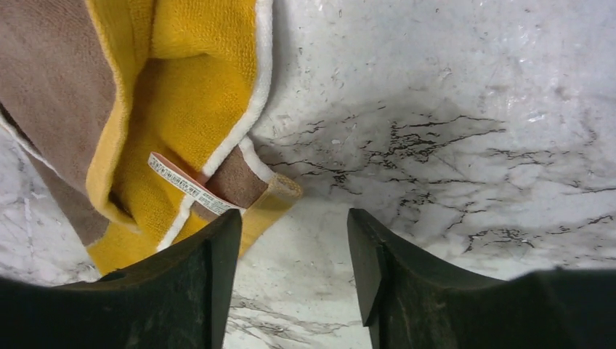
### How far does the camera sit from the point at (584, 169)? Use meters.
0.107 meters

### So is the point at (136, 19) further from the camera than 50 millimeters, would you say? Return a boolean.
true

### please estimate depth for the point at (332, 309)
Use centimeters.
19.2 centimeters

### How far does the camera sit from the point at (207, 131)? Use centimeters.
14.7 centimeters

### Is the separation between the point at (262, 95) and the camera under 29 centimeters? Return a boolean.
true

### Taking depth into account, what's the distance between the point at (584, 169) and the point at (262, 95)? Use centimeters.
11.9 centimeters

